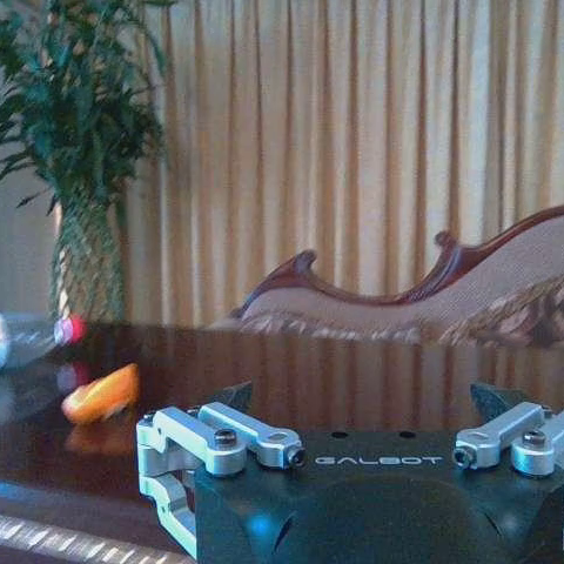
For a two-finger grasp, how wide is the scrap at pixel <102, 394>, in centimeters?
3.3cm

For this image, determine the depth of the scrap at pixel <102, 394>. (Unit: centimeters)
37.4cm

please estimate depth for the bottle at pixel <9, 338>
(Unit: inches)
19.6in

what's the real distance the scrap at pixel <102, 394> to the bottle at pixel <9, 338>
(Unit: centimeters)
21.0cm

